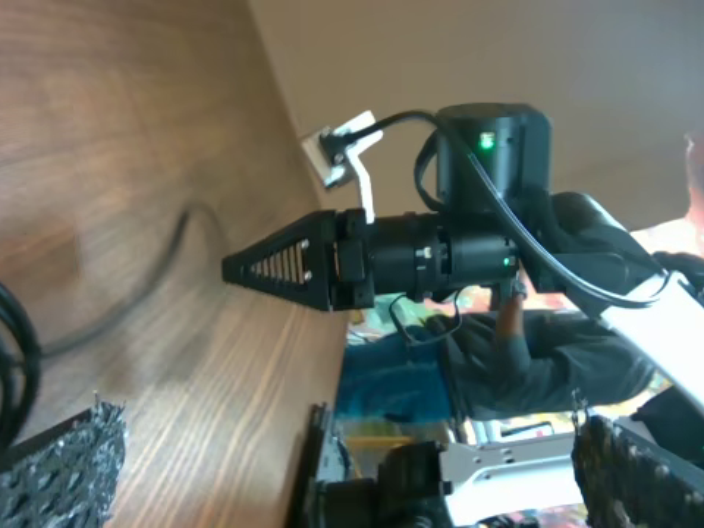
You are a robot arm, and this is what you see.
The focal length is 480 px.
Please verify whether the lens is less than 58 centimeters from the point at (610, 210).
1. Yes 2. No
2. No
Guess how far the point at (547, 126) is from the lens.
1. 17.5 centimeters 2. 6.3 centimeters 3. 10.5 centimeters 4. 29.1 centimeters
4. 29.1 centimeters
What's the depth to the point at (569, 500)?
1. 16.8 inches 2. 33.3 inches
1. 16.8 inches
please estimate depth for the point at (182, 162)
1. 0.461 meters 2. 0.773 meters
1. 0.461 meters
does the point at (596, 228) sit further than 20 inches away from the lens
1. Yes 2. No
2. No
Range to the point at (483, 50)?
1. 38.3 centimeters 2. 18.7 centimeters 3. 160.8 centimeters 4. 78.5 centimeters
4. 78.5 centimeters
